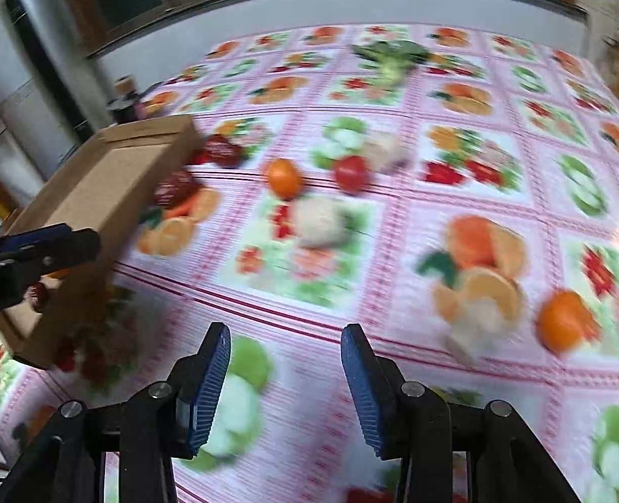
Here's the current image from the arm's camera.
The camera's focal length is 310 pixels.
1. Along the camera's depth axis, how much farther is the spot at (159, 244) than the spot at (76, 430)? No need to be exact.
Approx. 8 inches
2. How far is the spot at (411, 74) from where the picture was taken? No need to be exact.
Approx. 14 inches
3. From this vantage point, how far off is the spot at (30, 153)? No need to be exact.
Approx. 54 inches
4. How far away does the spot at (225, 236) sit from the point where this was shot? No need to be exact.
Approx. 9 inches
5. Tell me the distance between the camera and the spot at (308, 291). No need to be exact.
Approx. 8 inches
